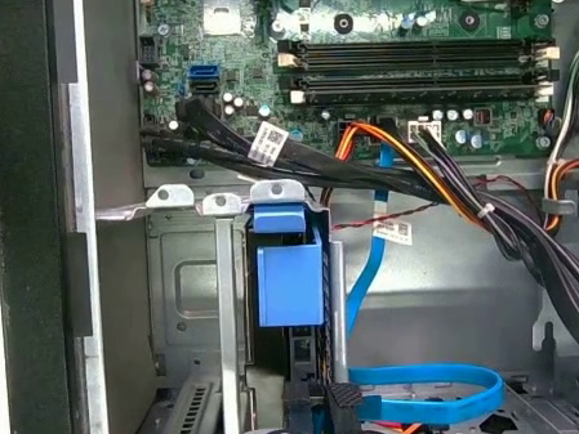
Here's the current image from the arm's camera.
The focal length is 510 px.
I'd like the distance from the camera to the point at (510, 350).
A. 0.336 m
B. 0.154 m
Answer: A. 0.336 m
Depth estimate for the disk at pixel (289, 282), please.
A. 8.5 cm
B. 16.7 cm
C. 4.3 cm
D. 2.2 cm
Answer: B. 16.7 cm
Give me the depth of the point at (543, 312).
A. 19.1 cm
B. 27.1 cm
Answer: B. 27.1 cm
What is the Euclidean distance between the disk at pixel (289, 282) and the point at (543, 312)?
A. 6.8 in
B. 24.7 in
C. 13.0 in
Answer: A. 6.8 in
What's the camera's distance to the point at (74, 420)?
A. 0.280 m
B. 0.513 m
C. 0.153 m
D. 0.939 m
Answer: C. 0.153 m
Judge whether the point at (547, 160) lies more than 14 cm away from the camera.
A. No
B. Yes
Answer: B. Yes
